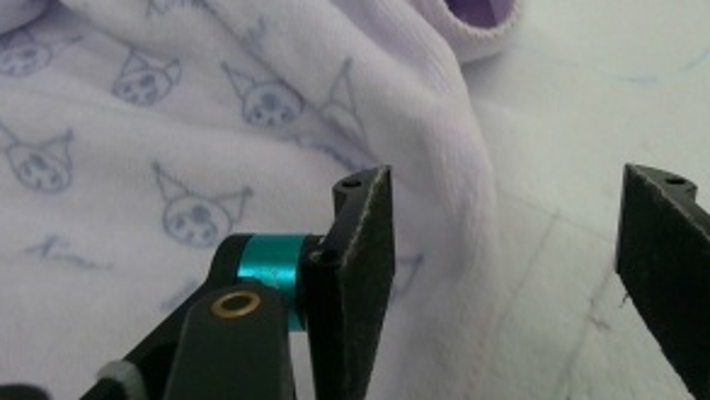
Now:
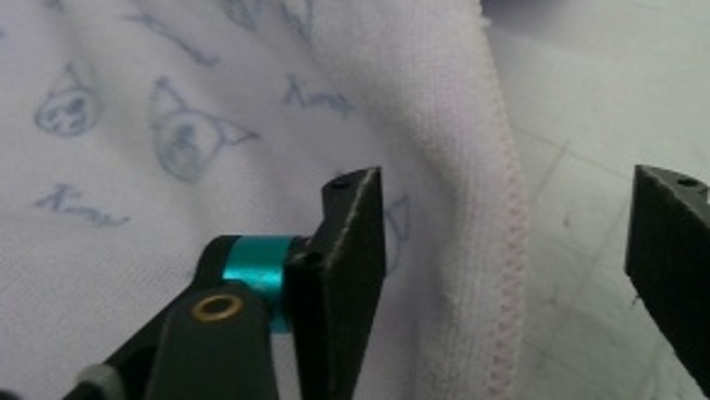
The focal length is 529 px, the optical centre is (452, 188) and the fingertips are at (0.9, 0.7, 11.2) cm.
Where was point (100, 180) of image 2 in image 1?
[88, 233]
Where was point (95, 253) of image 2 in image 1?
[79, 296]
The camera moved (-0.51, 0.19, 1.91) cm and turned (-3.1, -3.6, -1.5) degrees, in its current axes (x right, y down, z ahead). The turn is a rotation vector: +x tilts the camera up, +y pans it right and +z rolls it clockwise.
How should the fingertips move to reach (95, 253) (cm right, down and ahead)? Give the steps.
In image 1: (79, 296)
Lens distortion: small
Without the rotation = (79, 296) rotated by (3.1, 3.6, 1.5) degrees = (128, 254)
Parallax in x = 128 - 95 = 33 px
Pixels from centre = 128 - 452 = -324 px
Depth = (focal length · move right - pixels from centre · move ahead) / parallax = (529 · (-0.51) - (-324) · 1.91) / 33 = (-269.79 - (-618.84)) / 33 = 349.05 / 33 = 10.6 cm
Right of the camera = (x - centre x) · depth / focal length = (95 - 452) · 10.6 / 529 = -7.2 cm
Down from the camera = (y - centre y) · depth / focal length = (253 - 188) · 10.6 / 529 = 1.3 cm
From the fingertips = (right, down, depth) - fingertips = (-7.2, 1.3, 10.6) - (0.9, 0.7, 11.2) = (-8.1, 0.6, -0.6) cm
Between the fingers? no
